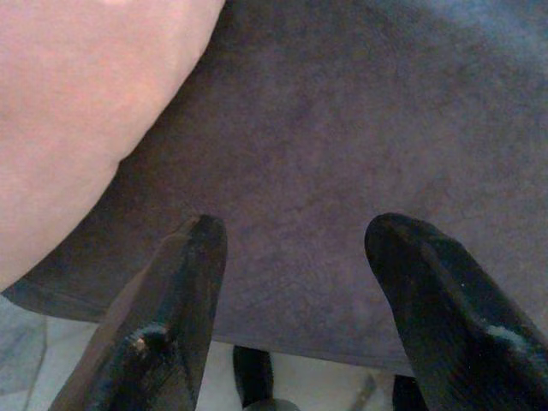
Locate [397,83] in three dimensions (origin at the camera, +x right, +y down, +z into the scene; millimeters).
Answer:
(103, -103, 288)

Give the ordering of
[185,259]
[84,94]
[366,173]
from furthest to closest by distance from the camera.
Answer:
[366,173] → [84,94] → [185,259]

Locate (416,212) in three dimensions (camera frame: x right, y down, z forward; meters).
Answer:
(0.112, 0.005, 0.273)

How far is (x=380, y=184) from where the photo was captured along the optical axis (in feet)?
0.894

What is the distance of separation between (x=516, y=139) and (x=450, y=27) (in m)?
0.116

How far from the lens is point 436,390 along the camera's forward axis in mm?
69

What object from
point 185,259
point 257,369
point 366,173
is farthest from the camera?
point 257,369

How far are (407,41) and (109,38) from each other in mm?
249

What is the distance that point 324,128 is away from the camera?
277mm

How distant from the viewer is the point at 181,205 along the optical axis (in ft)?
0.894

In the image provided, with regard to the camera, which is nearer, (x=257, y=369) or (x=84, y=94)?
(x=84, y=94)

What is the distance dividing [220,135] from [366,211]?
0.427 feet

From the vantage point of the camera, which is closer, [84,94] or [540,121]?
[84,94]

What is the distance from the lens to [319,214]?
27.0 cm

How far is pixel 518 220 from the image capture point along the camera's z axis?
284mm

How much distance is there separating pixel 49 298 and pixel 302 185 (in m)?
0.235

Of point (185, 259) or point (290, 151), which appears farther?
point (290, 151)

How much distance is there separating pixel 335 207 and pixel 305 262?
1.92 inches

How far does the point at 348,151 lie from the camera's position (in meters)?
0.274

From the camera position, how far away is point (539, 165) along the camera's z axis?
29.2 cm

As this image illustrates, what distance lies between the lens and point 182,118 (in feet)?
0.916

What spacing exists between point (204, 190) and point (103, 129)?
106mm

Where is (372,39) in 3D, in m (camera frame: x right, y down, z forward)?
(0.084, -0.144, 0.298)
